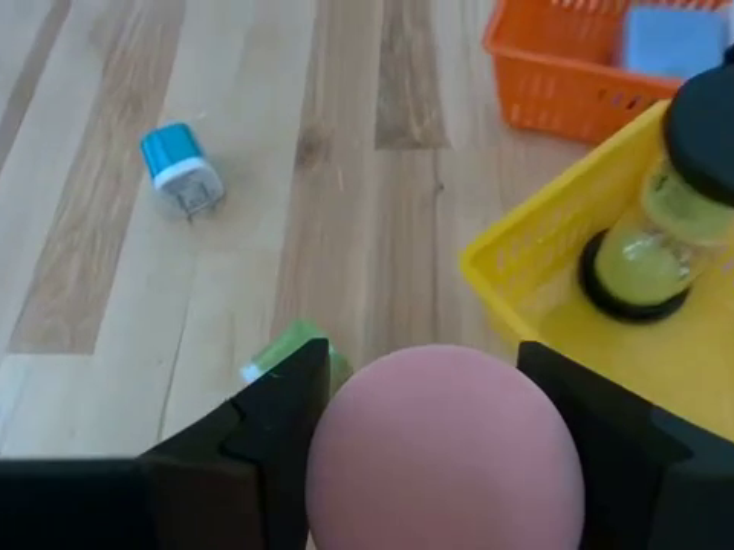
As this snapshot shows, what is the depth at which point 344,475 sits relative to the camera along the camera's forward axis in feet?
0.242

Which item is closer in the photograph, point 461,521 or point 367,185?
point 461,521

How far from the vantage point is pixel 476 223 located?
24.4 cm

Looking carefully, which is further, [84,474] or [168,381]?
[168,381]

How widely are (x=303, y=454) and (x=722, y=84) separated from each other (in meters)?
0.151

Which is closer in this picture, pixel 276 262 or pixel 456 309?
pixel 456 309

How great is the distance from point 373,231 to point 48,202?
0.187 meters

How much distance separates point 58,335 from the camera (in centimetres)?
24.7

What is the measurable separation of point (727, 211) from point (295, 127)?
21.3 centimetres

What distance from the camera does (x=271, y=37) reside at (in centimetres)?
31.6

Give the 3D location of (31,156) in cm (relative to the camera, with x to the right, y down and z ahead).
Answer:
(-19.9, -7.0, 29.9)

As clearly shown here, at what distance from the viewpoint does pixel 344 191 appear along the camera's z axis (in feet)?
0.856

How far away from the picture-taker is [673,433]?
0.065m

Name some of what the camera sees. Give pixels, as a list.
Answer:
- pink-capped glass hourglass (447, 443)

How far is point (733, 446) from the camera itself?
0.202ft

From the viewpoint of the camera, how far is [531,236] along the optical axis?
19.0cm

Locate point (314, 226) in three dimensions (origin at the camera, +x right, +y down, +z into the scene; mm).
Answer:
(-27, -24, 254)

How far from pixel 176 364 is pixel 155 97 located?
172mm
